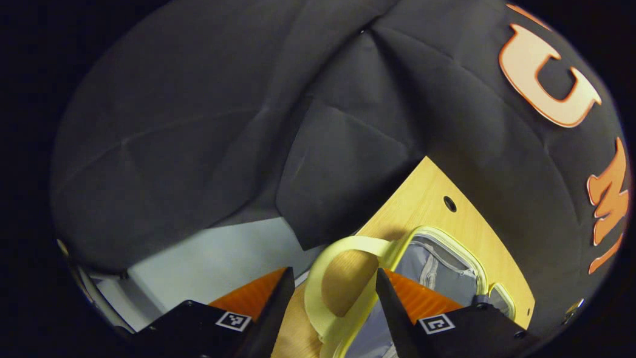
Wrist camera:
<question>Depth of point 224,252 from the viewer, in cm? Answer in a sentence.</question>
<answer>The camera sees point 224,252 at a depth of 89.6 cm.</answer>
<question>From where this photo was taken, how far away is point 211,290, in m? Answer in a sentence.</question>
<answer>In camera coordinates, point 211,290 has a depth of 0.742 m.</answer>
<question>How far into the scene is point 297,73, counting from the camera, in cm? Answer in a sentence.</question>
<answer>The camera is separated from point 297,73 by 49.0 cm.</answer>
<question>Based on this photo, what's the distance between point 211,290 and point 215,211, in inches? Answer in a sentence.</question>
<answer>The 3D distance between point 211,290 and point 215,211 comes to 19.3 in.</answer>
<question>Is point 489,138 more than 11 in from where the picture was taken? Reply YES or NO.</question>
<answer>YES</answer>
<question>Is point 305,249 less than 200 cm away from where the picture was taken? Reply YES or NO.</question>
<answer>YES</answer>
